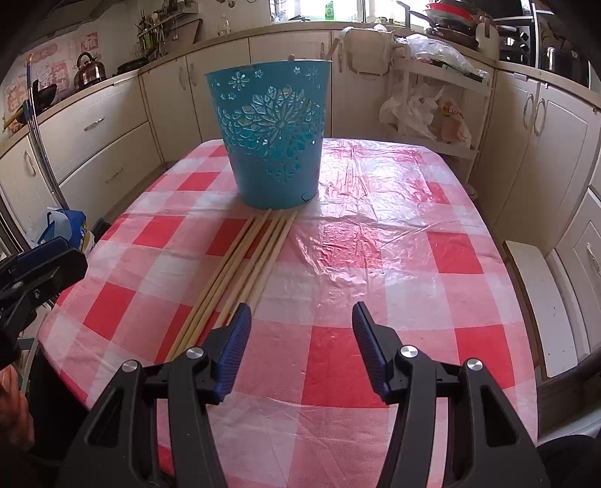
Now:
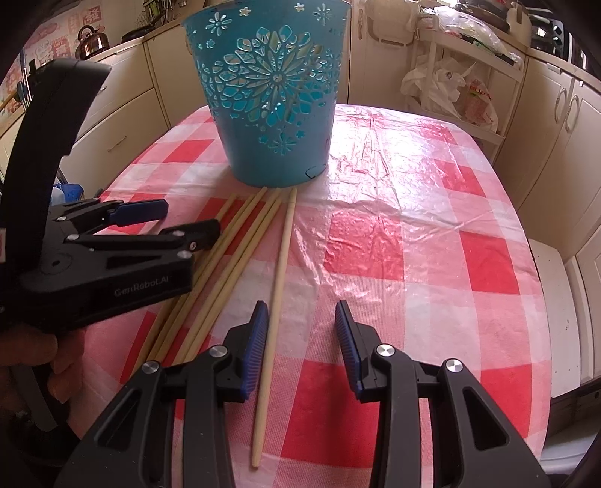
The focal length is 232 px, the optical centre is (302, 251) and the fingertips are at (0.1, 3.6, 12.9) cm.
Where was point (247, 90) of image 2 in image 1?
[259, 133]
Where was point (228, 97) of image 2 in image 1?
[244, 138]
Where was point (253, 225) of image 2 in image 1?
[264, 237]
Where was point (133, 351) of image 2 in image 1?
[170, 334]
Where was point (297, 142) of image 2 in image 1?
[295, 172]
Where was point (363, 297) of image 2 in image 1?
[352, 280]
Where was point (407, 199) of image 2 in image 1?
[382, 212]
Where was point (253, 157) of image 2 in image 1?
[261, 185]
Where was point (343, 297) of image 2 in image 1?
[338, 282]
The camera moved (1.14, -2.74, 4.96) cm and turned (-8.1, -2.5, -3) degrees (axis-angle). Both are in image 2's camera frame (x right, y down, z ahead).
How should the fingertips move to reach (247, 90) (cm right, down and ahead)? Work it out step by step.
Match in image 1: (259, 133)
Lens distortion: too large to triangulate
Depth ≈ 12.1 cm
Right of the camera ≈ -3.6 cm
Down from the camera ≈ -10.5 cm
From the fingertips = (right, down, depth) - fingertips = (-3.6, -10.5, 12.1) - (0.1, 3.6, 12.9) = (-3.7, -14.1, -0.8) cm
Is that point where the fingertips would close? no
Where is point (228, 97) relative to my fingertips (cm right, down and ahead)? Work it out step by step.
Match in image 1: (244, 138)
Lens distortion: too large to triangulate
Depth ≈ 12.7 cm
Right of the camera ≈ -5.0 cm
Down from the camera ≈ -10.6 cm
From the fingertips = (right, down, depth) - fingertips = (-5.0, -10.6, 12.7) - (0.1, 3.6, 12.9) = (-5.1, -14.2, -0.2) cm
Is that point where the fingertips would close? no
